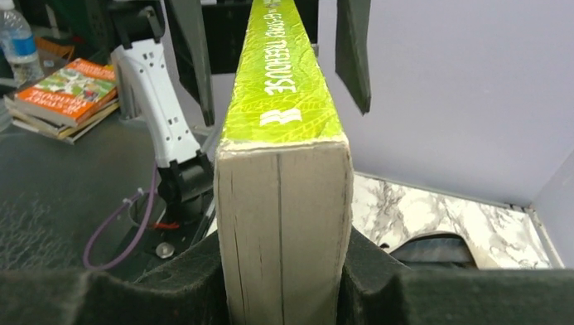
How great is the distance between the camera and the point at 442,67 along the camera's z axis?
0.72 meters

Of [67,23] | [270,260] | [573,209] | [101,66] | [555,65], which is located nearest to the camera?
[270,260]

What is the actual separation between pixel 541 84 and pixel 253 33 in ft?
2.60

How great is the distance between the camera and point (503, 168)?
842 millimetres

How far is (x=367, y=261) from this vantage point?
7.6 cm

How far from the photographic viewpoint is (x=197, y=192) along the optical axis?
2.016ft

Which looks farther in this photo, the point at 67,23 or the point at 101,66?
the point at 67,23

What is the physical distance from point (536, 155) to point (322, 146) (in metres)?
0.94

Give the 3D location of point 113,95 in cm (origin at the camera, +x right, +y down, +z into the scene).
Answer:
(-40.7, -15.6, 86.1)

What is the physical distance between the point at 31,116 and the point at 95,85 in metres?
0.14

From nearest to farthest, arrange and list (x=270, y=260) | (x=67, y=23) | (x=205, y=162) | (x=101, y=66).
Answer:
(x=270, y=260)
(x=205, y=162)
(x=101, y=66)
(x=67, y=23)

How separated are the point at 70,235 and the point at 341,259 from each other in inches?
27.28

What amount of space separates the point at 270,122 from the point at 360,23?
7.12 inches

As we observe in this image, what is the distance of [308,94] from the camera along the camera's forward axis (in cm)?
7.8

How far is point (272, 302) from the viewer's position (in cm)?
7.3

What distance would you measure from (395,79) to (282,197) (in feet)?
2.47

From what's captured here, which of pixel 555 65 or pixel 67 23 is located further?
pixel 67 23

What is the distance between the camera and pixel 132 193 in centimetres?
72.8

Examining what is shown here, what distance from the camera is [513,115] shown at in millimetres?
756

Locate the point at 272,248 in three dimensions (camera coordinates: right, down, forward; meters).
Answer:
(-0.003, 0.016, 0.068)

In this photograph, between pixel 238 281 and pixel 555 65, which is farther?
pixel 555 65

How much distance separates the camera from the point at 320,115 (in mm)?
69

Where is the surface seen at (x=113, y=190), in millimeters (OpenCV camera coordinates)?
(-343, 55, 729)
